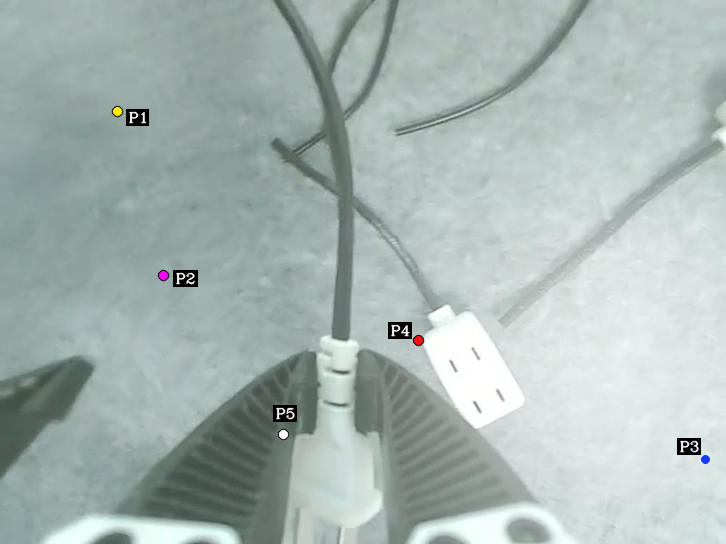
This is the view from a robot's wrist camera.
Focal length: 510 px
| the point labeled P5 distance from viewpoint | 10.1 centimeters. |
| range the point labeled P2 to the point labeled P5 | 20.4 centimeters. |
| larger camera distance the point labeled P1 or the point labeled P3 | The point labeled P1. |
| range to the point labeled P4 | 25.6 centimeters. |
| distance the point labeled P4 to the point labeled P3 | 14.1 centimeters. |
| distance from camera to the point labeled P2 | 27.8 centimeters. |
